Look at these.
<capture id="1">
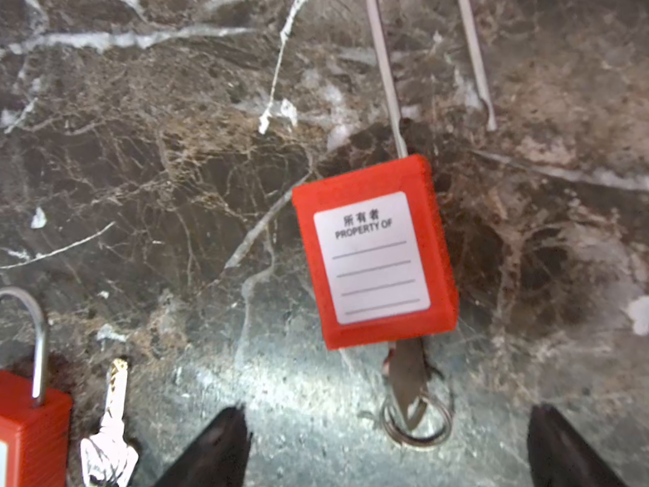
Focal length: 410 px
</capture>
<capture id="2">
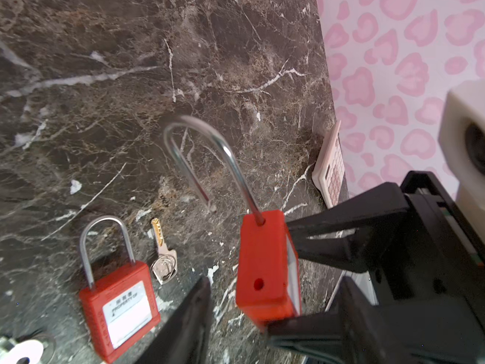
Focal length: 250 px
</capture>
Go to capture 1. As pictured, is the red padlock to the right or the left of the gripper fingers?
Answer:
left
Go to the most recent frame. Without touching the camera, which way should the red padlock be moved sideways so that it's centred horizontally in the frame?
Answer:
right
